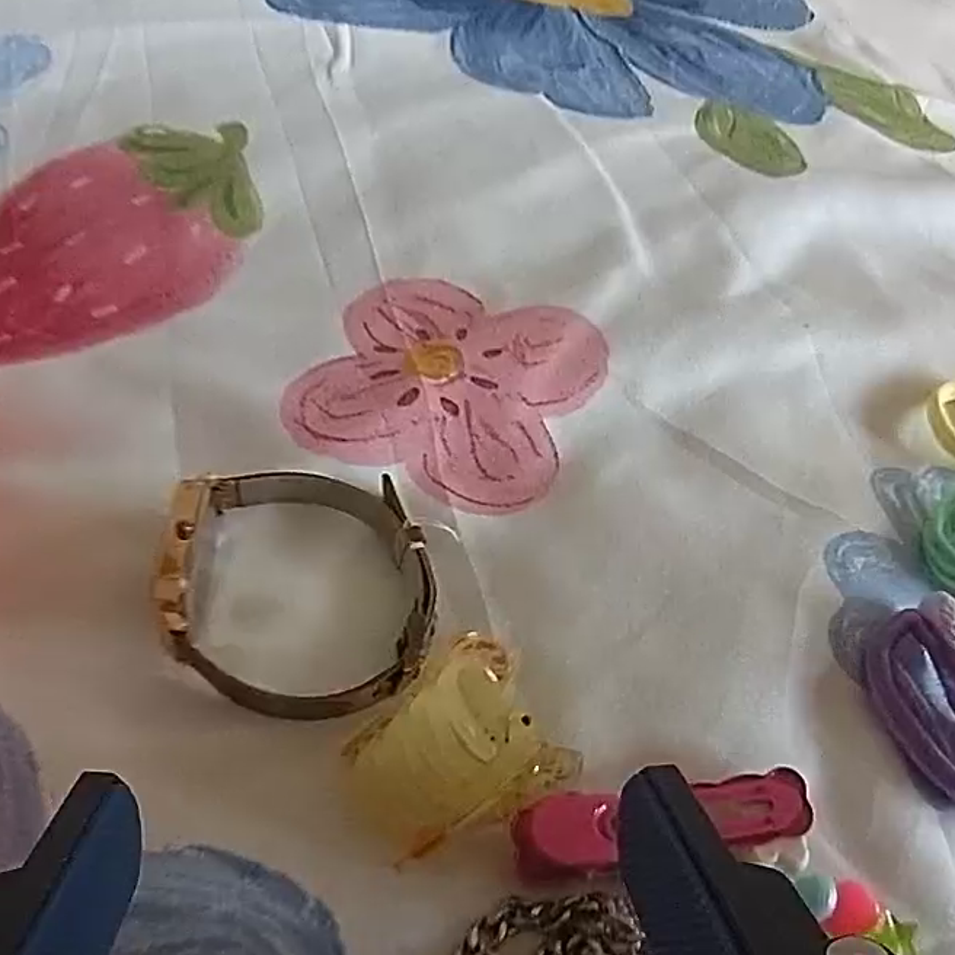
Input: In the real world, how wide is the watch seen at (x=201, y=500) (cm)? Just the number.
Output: 5.9
